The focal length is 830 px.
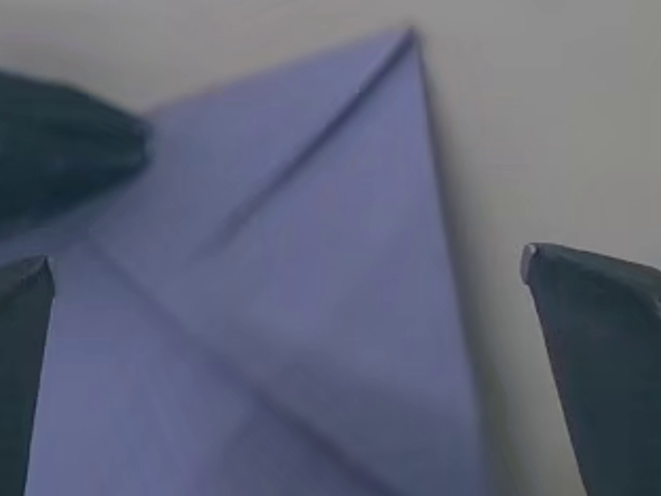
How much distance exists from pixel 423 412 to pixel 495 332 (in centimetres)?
1.8

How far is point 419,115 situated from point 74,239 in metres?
0.076

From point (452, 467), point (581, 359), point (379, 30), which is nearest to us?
point (581, 359)

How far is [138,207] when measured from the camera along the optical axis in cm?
16.9

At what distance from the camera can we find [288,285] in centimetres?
15.1

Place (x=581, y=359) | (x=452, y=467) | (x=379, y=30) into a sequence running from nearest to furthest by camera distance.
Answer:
1. (x=581, y=359)
2. (x=452, y=467)
3. (x=379, y=30)

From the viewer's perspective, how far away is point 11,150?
6.08 inches

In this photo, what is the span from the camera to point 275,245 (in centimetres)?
15.5

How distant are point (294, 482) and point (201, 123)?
0.254ft

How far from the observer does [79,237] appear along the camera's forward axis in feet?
0.560

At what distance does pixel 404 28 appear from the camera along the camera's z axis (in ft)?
0.570

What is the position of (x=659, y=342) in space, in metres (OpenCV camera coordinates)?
(0.029, 0.008, 0.078)

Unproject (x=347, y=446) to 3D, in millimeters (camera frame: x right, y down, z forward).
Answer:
(2, 31, 135)

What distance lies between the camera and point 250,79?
7.04 inches

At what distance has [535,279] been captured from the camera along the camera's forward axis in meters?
0.107

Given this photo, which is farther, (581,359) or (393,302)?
(393,302)

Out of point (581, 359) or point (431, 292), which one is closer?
point (581, 359)

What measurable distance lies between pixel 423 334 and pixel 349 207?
29 millimetres

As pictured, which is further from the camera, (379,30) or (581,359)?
(379,30)

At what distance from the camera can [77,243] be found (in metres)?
0.171

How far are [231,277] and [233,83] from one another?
4.8cm

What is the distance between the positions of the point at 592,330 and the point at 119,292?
9.9cm

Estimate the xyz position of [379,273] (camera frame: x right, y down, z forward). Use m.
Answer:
(0.008, 0.004, 0.146)
